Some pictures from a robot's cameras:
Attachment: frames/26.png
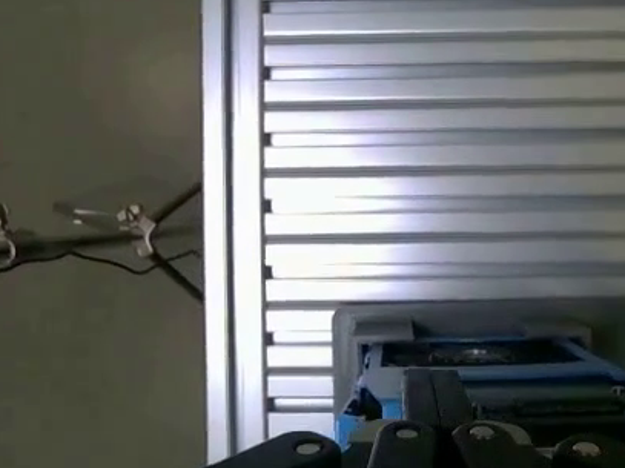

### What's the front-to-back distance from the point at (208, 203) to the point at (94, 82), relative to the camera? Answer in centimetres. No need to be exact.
90 cm

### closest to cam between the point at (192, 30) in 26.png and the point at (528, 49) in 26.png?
The point at (528, 49) in 26.png

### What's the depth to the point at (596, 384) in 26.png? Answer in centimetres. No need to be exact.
22 cm

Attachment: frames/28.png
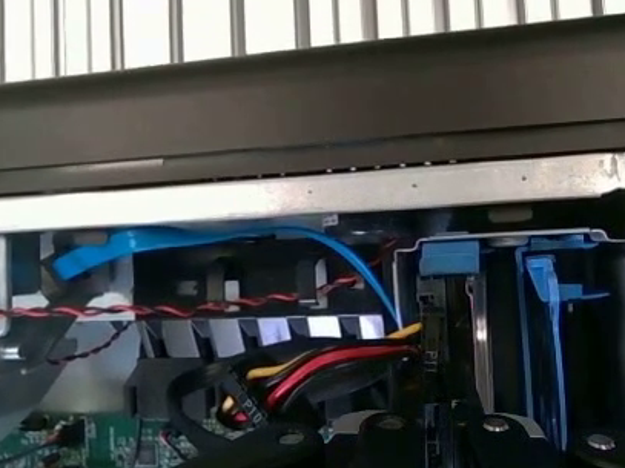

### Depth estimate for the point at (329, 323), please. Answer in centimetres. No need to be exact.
23 cm

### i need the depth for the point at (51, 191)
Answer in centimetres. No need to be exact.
19 cm

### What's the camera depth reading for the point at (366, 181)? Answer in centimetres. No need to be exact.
16 cm

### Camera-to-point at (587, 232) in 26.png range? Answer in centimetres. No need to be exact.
35 cm

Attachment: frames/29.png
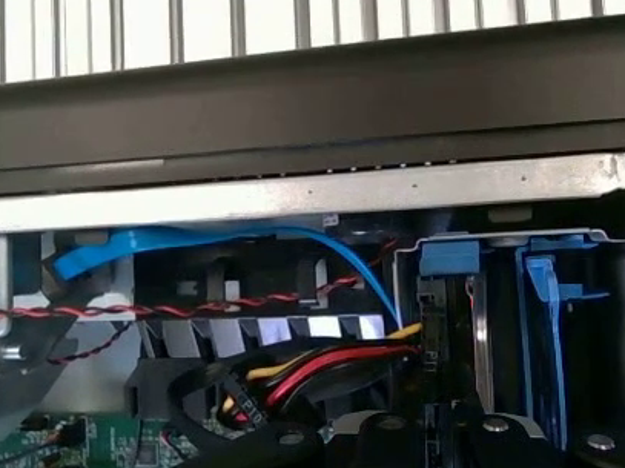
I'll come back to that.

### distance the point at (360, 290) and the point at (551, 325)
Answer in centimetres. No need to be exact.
7 cm

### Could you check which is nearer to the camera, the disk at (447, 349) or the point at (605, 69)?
The point at (605, 69)

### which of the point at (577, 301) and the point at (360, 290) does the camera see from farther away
The point at (360, 290)

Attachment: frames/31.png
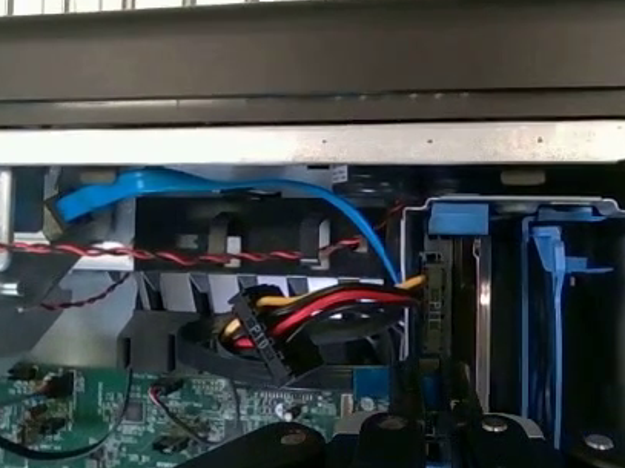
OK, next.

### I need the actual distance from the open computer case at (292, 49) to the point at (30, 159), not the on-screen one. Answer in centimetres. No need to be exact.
9 cm

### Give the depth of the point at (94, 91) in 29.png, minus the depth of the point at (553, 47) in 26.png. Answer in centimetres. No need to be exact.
-16 cm

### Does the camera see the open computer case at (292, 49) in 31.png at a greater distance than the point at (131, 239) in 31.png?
No

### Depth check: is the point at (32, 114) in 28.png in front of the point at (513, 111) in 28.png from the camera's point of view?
No

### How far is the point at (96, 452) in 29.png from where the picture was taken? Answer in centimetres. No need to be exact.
36 cm

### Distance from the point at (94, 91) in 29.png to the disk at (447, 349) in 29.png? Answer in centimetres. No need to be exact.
13 cm

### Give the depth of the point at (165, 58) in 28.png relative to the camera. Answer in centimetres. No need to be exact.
38 cm

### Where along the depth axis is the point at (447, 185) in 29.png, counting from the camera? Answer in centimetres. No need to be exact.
15 cm

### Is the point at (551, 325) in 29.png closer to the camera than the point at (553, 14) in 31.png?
No

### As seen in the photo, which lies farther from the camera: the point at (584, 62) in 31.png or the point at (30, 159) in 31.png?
The point at (30, 159) in 31.png

